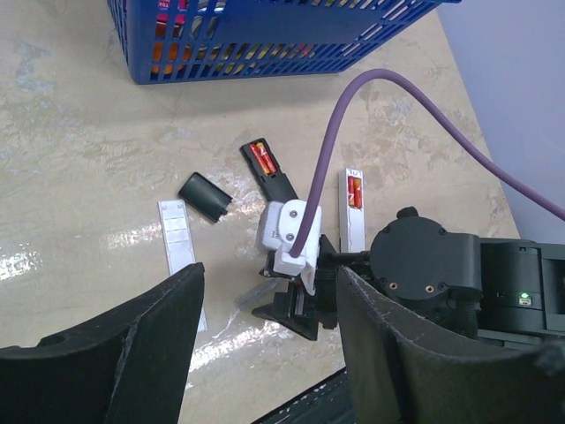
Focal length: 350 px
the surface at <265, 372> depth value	40.1 centimeters.
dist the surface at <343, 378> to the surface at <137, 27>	45.2 centimeters.
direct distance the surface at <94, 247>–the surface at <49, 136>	12.3 centimeters.
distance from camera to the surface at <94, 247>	34.6 centimeters.
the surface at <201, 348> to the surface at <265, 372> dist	8.2 centimeters.
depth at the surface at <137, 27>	29.9 centimeters.
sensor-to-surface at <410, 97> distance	63.2 centimeters.
